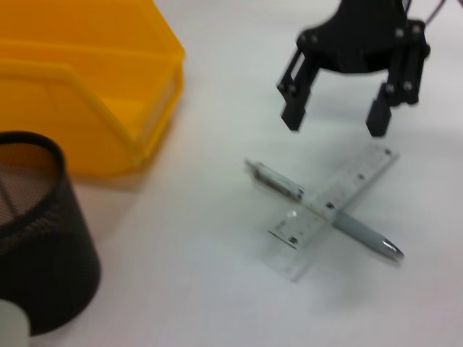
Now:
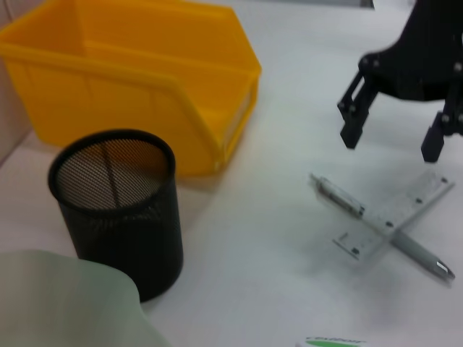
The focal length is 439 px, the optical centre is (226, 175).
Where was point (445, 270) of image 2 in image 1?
[393, 249]
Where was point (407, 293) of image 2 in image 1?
[354, 279]
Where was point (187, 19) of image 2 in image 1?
[90, 0]
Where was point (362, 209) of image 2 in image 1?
[300, 192]
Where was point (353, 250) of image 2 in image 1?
[291, 239]
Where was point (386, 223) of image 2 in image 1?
[327, 205]
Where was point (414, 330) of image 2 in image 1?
[363, 321]
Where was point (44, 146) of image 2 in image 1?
out of view
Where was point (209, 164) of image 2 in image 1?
[128, 160]
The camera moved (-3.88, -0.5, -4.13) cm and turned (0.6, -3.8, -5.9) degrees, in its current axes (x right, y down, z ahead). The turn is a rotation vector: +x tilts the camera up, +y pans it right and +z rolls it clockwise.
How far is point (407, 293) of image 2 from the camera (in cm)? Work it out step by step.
Match in image 1: (354, 279)
Lens distortion: small
Corrected for the turn = (354, 279) rotated by (-0.6, 3.8, 5.9) degrees = (375, 301)
Shift in x = 375 - 407 = -32 px
Pixels from centre = 375 - 226 = 149 px
Depth = (focal length * move right - pixels from centre * move ahead) / shift = (439 * (-3.88) - 149 * (-4.13)) / (-32) = (-1703.32 - (-615.37)) / (-32) = -1087.95 / (-32) = 34.0 cm
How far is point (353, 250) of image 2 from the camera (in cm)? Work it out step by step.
Match in image 1: (291, 239)
Lens distortion: small
Corrected for the turn = (291, 239) rotated by (-0.6, 3.8, 5.9) degrees = (314, 252)
Shift in x = 314 - 353 = -39 px
Pixels from centre = 314 - 226 = 88 px
Depth = (focal length * move right - pixels from centre * move ahead) / shift = (439 * (-3.88) - 88 * (-4.13)) / (-39) = (-1703.32 - (-363.44)) / (-39) = -1339.88 / (-39) = 34.4 cm
